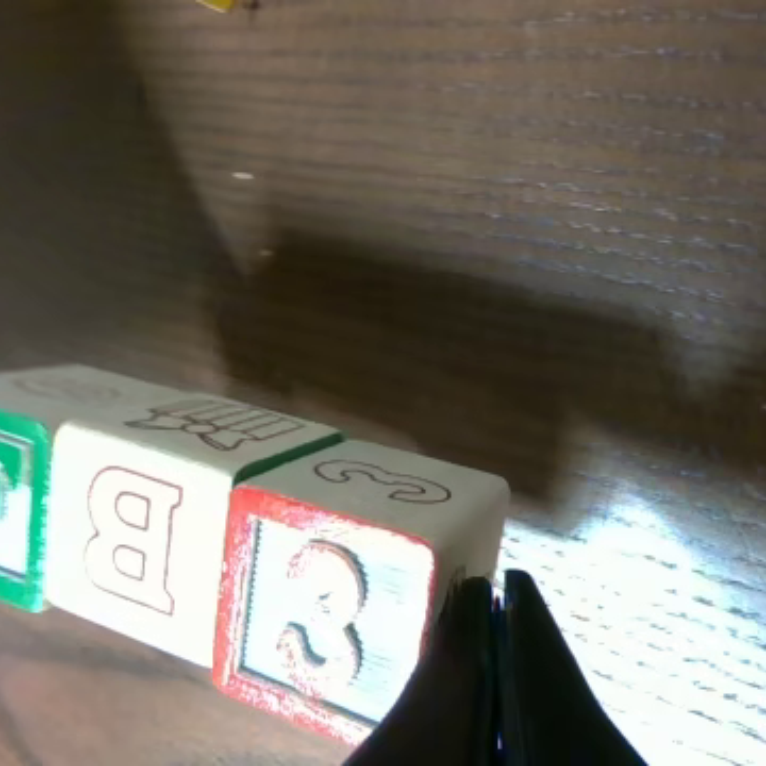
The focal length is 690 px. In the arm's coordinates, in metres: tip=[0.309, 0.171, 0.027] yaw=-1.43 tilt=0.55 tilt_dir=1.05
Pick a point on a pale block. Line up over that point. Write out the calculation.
Pale block: at (369, 522)
Where the gripper would land: (568, 548)
Offset right in the image ≈ -0.009 m
Offset up in the image ≈ 0.018 m
Image right, in the arm's axes = (cos(yaw), sin(yaw)) = (cos(-1.43), sin(-1.43)) = (0.140, -0.990)
Image up, in the arm's axes = (-sin(yaw), cos(yaw)) = (0.990, 0.140)
Move = offset right × image right + offset up × image up = -0.009 × (0.140, -0.990) + 0.018 × (0.990, 0.140) = (0.017, 0.011) m
Goal = tip + move = (0.309, 0.171) + (0.017, 0.011) = (0.326, 0.182) m
Length of the move = √(0.017² + 0.011²) = 0.02025 m
Lined up already (within 0.02 m)? 0.02025 ≥ 0.02, so no
